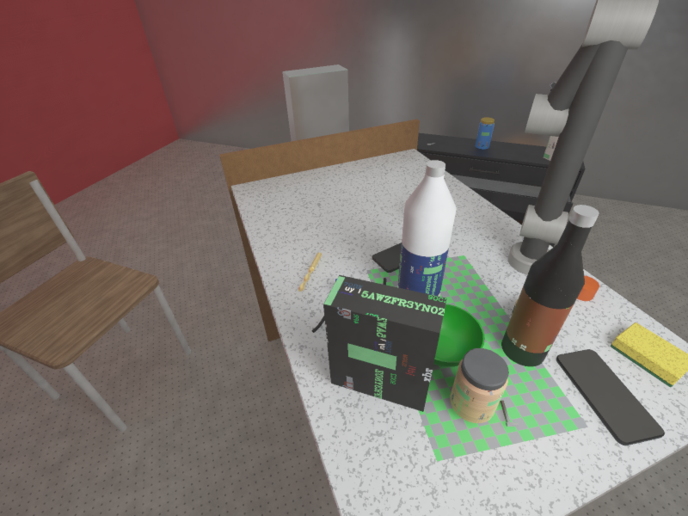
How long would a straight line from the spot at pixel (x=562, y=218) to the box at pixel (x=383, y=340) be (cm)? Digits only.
50.4
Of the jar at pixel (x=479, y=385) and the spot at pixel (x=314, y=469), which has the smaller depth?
jar at pixel (x=479, y=385)
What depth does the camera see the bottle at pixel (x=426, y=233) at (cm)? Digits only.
62.1
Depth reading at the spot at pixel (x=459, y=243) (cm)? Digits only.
93.1
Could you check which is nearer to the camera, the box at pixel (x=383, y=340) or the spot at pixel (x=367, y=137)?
box at pixel (x=383, y=340)
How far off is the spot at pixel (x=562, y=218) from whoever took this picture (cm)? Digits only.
75.1
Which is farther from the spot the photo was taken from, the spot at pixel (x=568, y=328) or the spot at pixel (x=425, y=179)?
spot at pixel (x=568, y=328)
